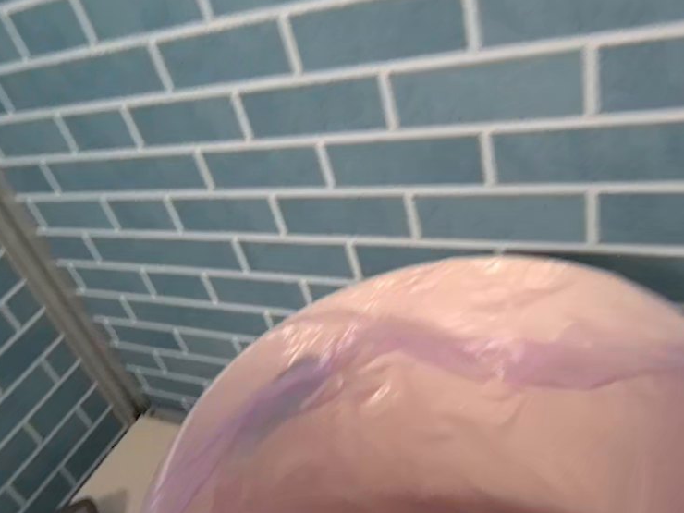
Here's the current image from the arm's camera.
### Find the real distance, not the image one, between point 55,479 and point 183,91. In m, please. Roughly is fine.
Approximately 0.54 metres.

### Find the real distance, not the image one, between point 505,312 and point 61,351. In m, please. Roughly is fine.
Approximately 0.63 metres.

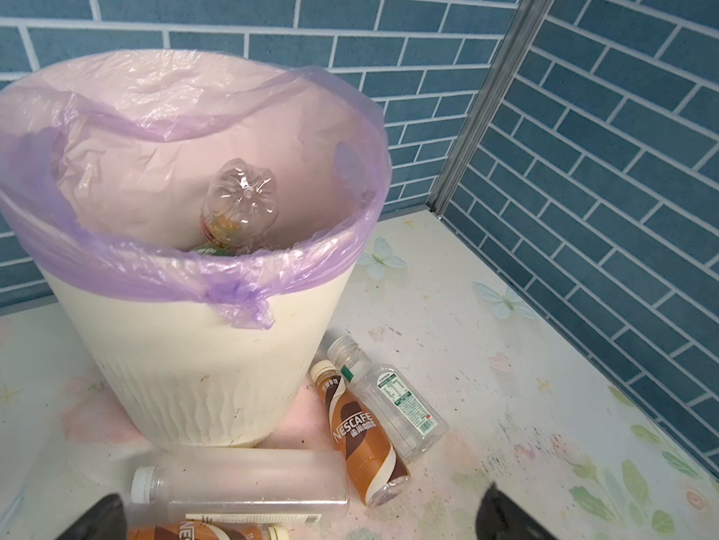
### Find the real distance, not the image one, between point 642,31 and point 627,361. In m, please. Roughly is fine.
Approximately 0.46 metres.

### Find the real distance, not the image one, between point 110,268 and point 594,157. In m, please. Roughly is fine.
Approximately 0.72 metres.

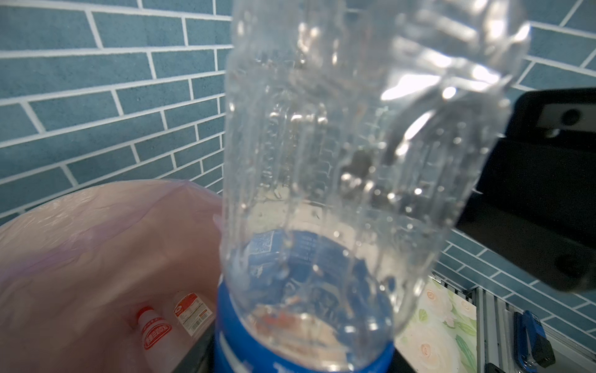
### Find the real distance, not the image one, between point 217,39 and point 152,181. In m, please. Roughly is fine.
Approximately 0.29 metres.

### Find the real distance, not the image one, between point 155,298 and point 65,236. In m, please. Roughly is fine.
Approximately 0.22 metres.

